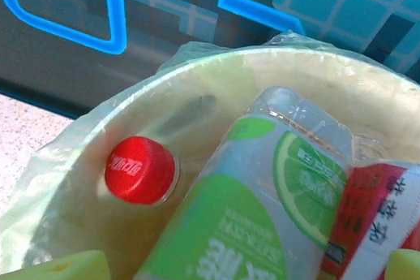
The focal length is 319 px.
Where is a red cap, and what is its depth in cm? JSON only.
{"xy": [140, 169], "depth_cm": 13.6}
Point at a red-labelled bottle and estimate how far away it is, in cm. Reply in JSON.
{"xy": [403, 226], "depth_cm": 11.1}
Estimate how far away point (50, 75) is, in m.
0.405
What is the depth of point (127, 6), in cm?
29.3
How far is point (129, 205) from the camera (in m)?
0.151
